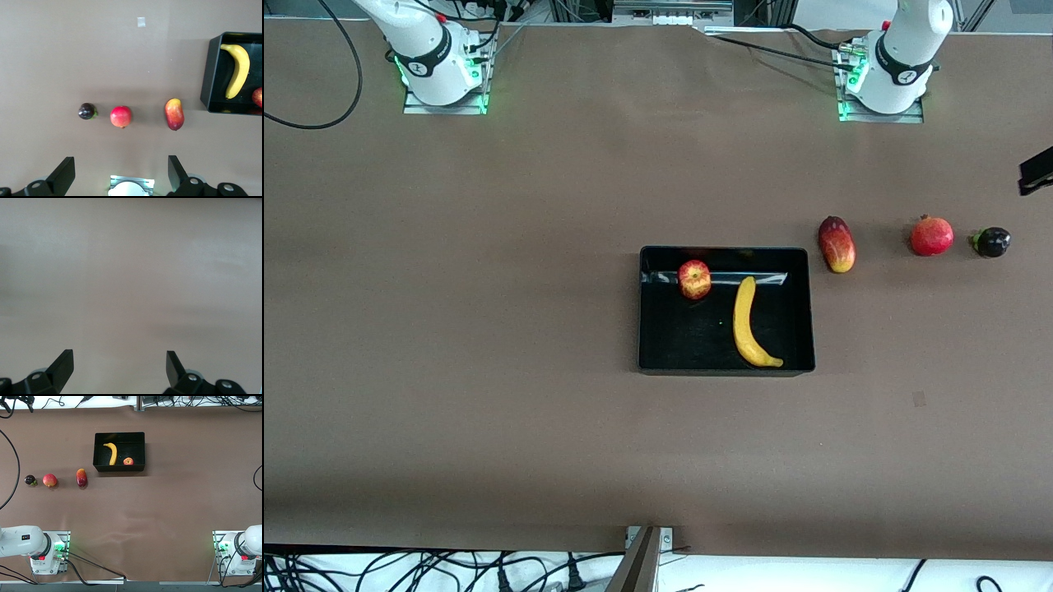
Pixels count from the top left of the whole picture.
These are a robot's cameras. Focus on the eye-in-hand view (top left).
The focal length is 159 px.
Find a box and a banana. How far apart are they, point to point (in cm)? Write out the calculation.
Box: pixel (210, 77), depth ~ 50.0 cm
Banana: pixel (238, 69), depth ~ 52.8 cm
Gap across the image ~ 11.5 cm
Depth gap = 52.8 - 50.0 = 2.8 cm
Distance = sqrt(gap across the image**2 + depth gap**2) = sqrt(11.5**2 + 2.8**2) = 11.8 cm
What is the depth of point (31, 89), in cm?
62.2
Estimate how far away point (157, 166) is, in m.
0.690
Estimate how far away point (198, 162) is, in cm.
67.1
